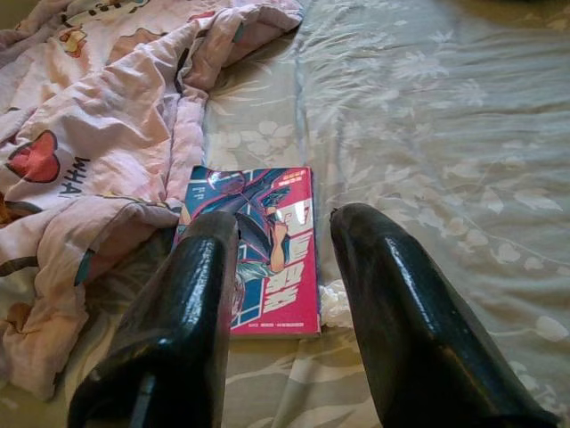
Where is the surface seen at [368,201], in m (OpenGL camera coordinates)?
(0.093, 0.011, -0.405)

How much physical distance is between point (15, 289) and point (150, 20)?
2.364ft

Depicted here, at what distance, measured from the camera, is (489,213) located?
1.234ft

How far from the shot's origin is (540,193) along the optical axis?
383mm

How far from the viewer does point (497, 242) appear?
35.2 cm

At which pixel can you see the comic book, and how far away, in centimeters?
(259, 250), 36.9 centimeters

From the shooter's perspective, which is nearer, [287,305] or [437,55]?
[287,305]

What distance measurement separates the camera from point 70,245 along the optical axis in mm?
299

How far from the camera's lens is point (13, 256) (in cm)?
30.5

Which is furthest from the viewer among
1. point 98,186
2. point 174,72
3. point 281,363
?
point 174,72

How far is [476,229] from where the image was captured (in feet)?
1.20

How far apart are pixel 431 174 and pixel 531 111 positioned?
0.18 m

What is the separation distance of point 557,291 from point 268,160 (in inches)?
13.26

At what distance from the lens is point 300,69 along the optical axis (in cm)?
62.0

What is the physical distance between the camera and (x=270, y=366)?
30.4 cm

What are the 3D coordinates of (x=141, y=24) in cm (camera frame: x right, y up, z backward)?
(-32.4, 41.8, -79.6)

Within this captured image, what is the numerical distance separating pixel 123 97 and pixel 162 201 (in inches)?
7.53

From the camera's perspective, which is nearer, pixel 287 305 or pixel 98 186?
pixel 287 305
